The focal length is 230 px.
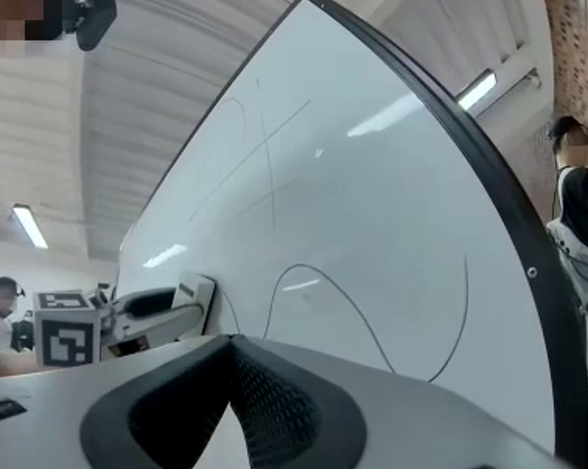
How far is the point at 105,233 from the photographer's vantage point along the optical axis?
2790mm

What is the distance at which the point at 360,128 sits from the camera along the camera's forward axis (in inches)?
7.79

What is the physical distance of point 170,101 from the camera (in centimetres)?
145.6

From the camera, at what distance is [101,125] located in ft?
4.553

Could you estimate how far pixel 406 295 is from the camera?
0.153m

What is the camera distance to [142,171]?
1.997 m

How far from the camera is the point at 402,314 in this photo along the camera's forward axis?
15.2 cm

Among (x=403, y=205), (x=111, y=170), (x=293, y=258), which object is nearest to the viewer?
(x=403, y=205)

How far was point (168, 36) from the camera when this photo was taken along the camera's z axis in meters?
1.034

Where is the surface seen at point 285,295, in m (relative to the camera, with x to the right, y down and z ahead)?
(-0.007, 0.059, 0.224)

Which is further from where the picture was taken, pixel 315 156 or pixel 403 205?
pixel 315 156

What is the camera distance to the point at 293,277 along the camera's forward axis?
222mm

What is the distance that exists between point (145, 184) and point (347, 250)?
8.665 ft

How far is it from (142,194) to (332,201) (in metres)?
2.780

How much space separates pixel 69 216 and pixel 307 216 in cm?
350.6

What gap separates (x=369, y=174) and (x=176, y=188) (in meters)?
0.496

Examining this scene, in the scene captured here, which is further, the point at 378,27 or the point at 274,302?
the point at 378,27

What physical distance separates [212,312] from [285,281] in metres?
0.140

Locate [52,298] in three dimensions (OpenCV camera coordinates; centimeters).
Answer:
(-24.8, 7.7, 16.2)

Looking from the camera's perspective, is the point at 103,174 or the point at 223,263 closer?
the point at 223,263

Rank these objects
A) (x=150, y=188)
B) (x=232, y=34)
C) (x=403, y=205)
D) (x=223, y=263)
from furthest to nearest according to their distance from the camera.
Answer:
(x=150, y=188)
(x=232, y=34)
(x=223, y=263)
(x=403, y=205)

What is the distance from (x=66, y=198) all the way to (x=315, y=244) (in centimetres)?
317.1

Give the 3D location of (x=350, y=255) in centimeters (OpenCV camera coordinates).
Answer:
(4.5, 1.7, 18.8)
